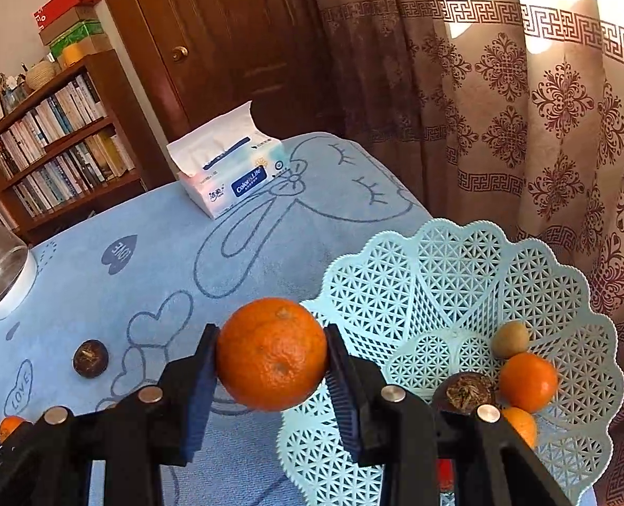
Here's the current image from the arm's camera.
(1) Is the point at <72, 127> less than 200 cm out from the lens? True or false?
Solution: True.
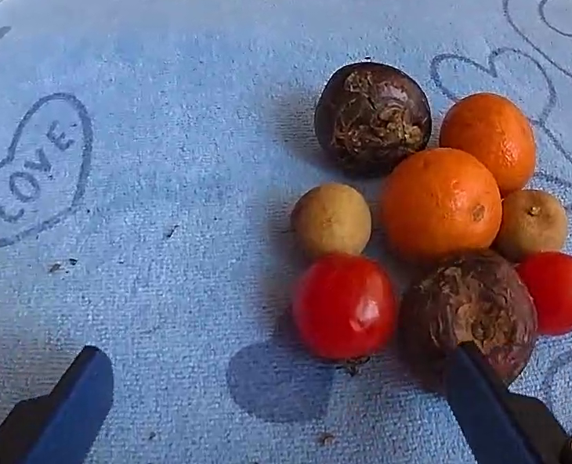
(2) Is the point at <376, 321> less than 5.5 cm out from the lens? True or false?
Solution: False.
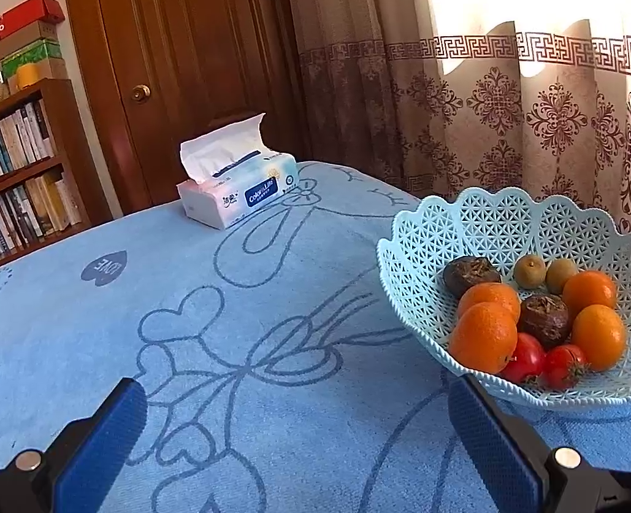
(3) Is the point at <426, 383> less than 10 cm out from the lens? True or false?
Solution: False.
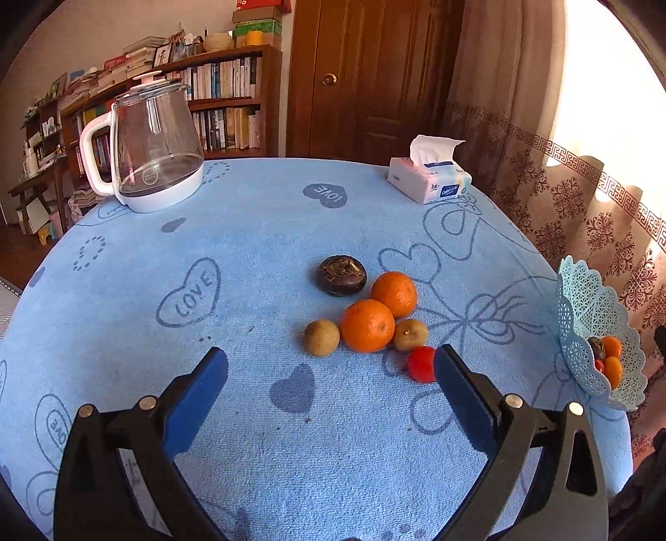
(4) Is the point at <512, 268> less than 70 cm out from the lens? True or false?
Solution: True.
